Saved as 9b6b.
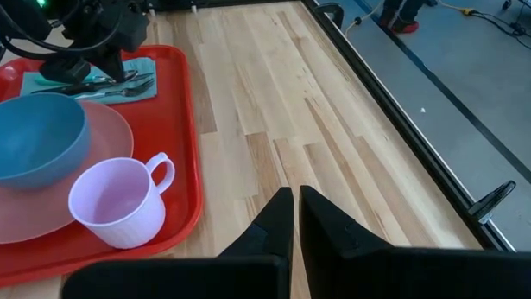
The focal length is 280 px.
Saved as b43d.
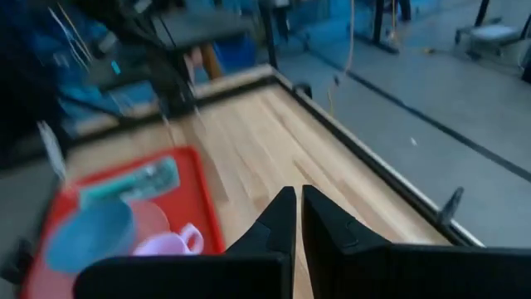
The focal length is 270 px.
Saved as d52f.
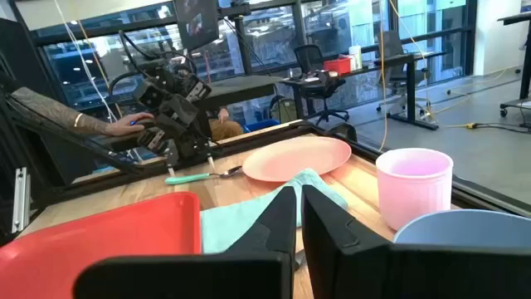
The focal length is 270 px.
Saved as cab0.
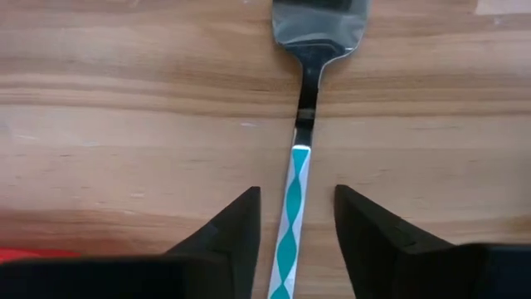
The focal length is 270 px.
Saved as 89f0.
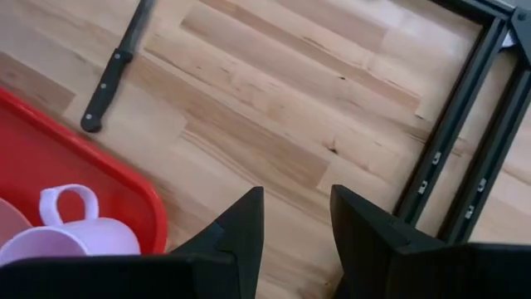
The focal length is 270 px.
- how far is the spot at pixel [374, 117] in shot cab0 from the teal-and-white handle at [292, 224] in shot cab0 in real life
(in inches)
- Going straight from the teal-and-white handle at [292, 224] in shot cab0 to the spot at pixel [374, 117] in shot cab0 covers 2.2 in.
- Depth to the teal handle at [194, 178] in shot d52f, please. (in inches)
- The camera's distance to the teal handle at [194, 178] in shot d52f comes out to 25.4 in.
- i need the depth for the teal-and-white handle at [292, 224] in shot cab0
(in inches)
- The estimated depth of the teal-and-white handle at [292, 224] in shot cab0 from the camera is 4.5 in.
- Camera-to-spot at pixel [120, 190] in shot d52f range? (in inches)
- The camera sees the spot at pixel [120, 190] in shot d52f at a depth of 26.6 in.
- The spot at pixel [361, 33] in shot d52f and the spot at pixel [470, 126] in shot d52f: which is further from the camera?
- When the spot at pixel [361, 33] in shot d52f and the spot at pixel [470, 126] in shot d52f are compared by camera distance, the farther is the spot at pixel [361, 33] in shot d52f.
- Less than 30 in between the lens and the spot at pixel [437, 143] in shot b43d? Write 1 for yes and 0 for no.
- 0
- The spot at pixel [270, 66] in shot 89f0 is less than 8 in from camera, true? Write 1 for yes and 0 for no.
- 0
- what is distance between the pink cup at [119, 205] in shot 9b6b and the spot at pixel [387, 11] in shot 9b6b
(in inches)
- The actual distance between the pink cup at [119, 205] in shot 9b6b and the spot at pixel [387, 11] in shot 9b6b is close to 114.5 in.
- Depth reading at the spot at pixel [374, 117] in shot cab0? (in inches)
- Seen from the camera, the spot at pixel [374, 117] in shot cab0 lies at a depth of 3.6 in.
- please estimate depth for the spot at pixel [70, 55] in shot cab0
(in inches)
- Along the camera's viewing axis, the spot at pixel [70, 55] in shot cab0 is 3.8 in out.
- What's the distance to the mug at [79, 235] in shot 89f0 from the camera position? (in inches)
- Relative to the camera, the mug at [79, 235] in shot 89f0 sits at a depth of 8.5 in.
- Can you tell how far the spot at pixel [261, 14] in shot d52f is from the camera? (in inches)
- Relative to the camera, the spot at pixel [261, 14] in shot d52f sits at a depth of 146.8 in.
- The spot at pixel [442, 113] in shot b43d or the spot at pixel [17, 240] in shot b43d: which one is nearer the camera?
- Of the two, the spot at pixel [442, 113] in shot b43d and the spot at pixel [17, 240] in shot b43d, the one nearest the camera is the spot at pixel [17, 240] in shot b43d.
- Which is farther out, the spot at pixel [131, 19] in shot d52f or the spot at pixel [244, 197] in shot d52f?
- Ranking the spot at pixel [131, 19] in shot d52f and the spot at pixel [244, 197] in shot d52f by depth, the farther comes out as the spot at pixel [131, 19] in shot d52f.
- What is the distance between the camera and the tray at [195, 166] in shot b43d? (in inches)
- The distance between the lens and the tray at [195, 166] in shot b43d is 27.4 in.
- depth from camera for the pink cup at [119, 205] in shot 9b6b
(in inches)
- The range from the camera to the pink cup at [119, 205] in shot 9b6b is 14.4 in.
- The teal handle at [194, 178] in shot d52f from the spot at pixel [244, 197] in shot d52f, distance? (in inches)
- The estimated distance from the spot at pixel [244, 197] in shot d52f to the teal handle at [194, 178] in shot d52f is 7.2 in.
